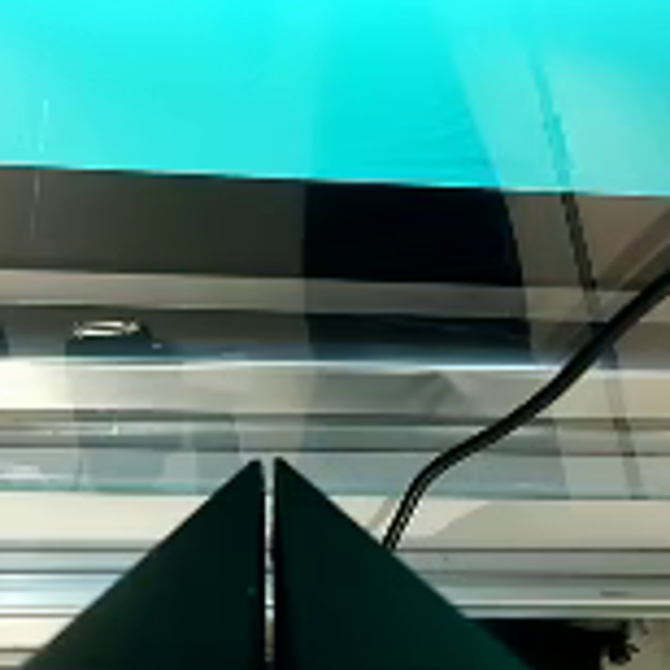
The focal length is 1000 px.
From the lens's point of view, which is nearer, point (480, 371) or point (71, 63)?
point (71, 63)

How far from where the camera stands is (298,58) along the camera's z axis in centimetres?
22.8

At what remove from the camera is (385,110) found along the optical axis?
24.5 centimetres

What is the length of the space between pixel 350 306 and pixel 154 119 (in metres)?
0.15

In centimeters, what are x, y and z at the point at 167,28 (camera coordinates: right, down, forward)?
(-3.7, -6.8, 21.9)

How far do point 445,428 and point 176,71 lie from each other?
0.21 metres

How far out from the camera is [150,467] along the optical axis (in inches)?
15.15

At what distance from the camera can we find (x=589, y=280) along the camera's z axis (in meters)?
0.37

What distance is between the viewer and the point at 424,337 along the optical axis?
389 mm

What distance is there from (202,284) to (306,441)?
0.252 ft

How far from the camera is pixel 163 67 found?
9.11 inches

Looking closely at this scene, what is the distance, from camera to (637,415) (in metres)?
0.41

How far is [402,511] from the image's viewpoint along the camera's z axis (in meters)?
0.39

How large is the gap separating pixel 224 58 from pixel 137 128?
0.04 metres

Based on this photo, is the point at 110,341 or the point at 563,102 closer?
the point at 563,102

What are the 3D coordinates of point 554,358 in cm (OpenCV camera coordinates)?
(8.3, 0.9, 39.2)

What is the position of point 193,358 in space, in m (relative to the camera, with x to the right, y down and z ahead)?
(-0.054, 0.009, 0.376)

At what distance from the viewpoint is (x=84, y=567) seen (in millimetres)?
415

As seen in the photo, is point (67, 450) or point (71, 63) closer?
point (71, 63)

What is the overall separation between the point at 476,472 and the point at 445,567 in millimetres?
59

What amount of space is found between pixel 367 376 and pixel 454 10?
19.1 centimetres
